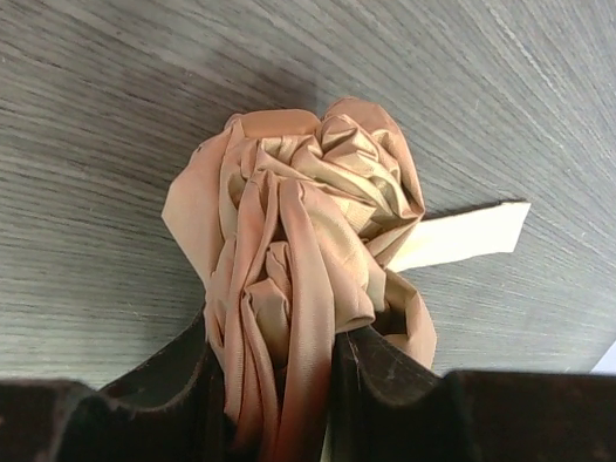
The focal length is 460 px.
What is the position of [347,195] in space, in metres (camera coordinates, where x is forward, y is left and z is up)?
(0.111, -0.009, 0.009)

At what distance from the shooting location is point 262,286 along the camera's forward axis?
92 mm

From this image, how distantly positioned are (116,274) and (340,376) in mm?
79

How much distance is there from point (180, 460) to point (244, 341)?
0.034 m

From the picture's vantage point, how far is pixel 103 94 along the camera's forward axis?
0.109m

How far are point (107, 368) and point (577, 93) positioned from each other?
0.249m

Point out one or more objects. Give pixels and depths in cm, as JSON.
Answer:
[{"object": "grey wood table", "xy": [35, 137], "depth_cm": 10.5}, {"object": "pale strap", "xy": [458, 235], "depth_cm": 23.4}, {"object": "umbrella", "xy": [294, 230], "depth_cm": 9.5}]

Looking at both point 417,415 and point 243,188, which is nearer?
point 417,415

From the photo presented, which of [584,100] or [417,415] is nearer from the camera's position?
[417,415]

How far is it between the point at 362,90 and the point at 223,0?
0.187ft

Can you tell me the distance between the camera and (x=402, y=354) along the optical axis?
3.63 inches

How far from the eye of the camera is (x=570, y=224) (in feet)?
1.049

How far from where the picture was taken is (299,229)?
0.096m

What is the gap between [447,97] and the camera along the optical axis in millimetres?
181

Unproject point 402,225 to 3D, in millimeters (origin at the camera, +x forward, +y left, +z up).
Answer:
(123, -25, 1)

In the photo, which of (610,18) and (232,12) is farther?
(610,18)

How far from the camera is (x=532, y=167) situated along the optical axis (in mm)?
248

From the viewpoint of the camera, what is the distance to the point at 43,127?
0.346 feet
